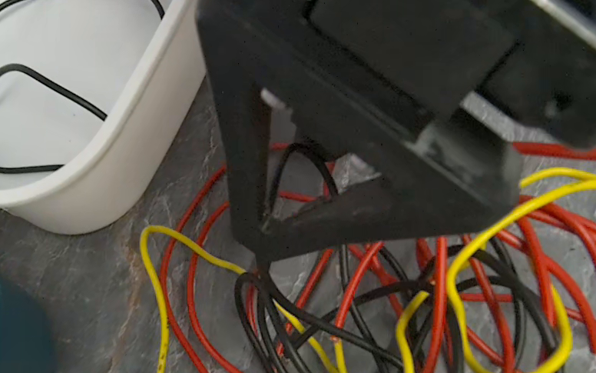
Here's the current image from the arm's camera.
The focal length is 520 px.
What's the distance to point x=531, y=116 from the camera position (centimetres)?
That's 8.1 cm.
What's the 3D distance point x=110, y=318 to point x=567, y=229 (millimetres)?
The distance is about 195 mm.
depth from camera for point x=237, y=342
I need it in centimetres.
Point x=237, y=342 sits about 22.1 cm away.
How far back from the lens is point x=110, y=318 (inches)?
Depth: 9.1 in.
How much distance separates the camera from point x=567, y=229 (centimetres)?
It's about 21.7 cm away.
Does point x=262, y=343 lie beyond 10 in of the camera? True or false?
false
